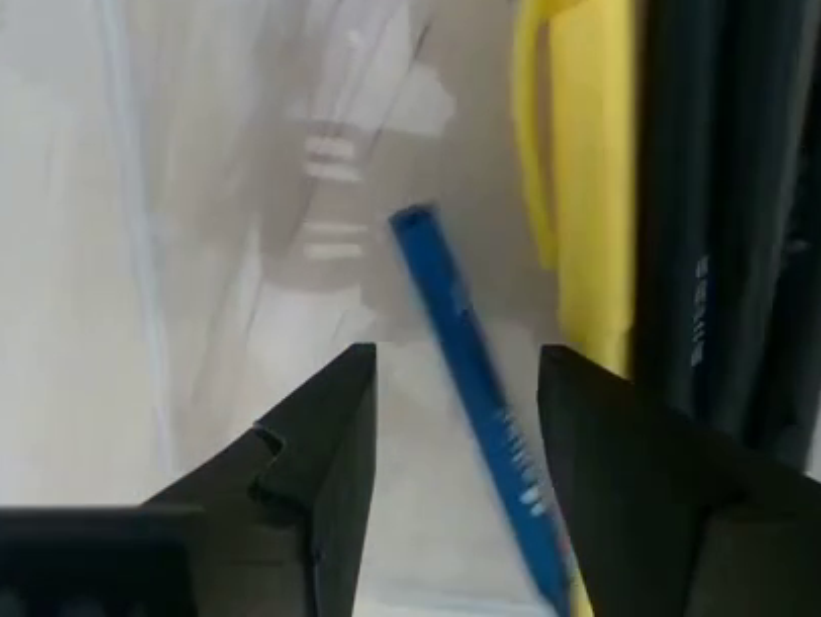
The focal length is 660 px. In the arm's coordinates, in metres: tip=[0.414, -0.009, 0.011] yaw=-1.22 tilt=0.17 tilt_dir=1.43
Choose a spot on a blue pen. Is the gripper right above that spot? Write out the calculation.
Blue pen: at (415, 223)
Where the gripper would land: (469, 344)
Offset right in the picture: about -0.010 m
Offset up in the picture: about 0.022 m
Picture right, in the arm's axes = (cos(yaw), sin(yaw)) = (cos(-1.22), sin(-1.22)) = (0.344, -0.939)
Picture up, in the arm's axes = (-sin(yaw), cos(yaw)) = (0.939, 0.344)
Move = offset right * picture right + offset up * picture up = -0.010 * (0.344, -0.939) + 0.022 * (0.939, 0.344) = (0.017, 0.017) m
Goal = tip + move = (0.414, -0.009) + (0.017, 0.017) = (0.431, 0.008) m
Distance to move = sqrt(0.017^2 + 0.017^2) = 0.024 m
Lined up (within 0.02 m)? 0.024 >= 0.02, so no
